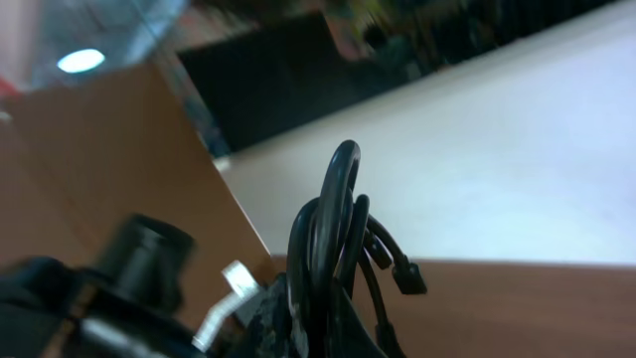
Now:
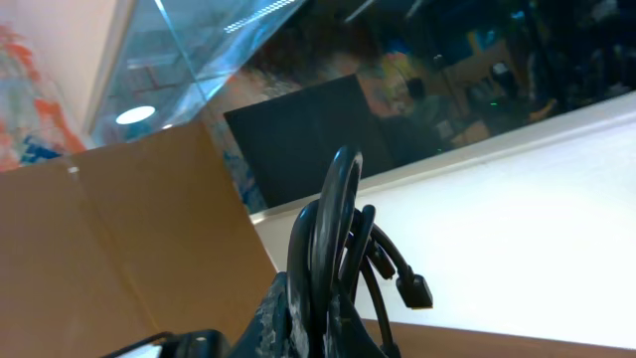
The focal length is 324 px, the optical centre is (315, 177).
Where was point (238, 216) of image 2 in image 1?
[205, 169]
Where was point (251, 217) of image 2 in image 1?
[217, 165]
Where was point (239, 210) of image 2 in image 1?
[206, 162]
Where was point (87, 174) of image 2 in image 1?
[24, 122]
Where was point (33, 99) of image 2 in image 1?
out of view
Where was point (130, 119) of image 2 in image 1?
[77, 67]
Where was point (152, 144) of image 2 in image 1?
[99, 89]
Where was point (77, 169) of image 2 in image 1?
[9, 116]
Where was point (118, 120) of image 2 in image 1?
[61, 66]
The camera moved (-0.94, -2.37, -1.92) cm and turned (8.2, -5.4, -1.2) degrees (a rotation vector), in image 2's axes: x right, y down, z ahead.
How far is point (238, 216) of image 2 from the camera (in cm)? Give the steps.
Same point in image 1: (205, 169)
Lens distortion: small
Without the rotation = (205, 169) rotated by (-8.2, 5.4, 1.2) degrees = (237, 213)
Shift in y = 213 - 216 = -3 px, too small to triangulate
Depth by eye ≈ 111.2 cm
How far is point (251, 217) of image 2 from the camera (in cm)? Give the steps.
Same point in image 1: (217, 165)
Lens distortion: small
Without the rotation = (217, 165) rotated by (-8.2, 5.4, 1.2) degrees = (249, 210)
Shift in y = 210 - 217 = -7 px, too small to triangulate
Depth by eye ≈ 118.6 cm
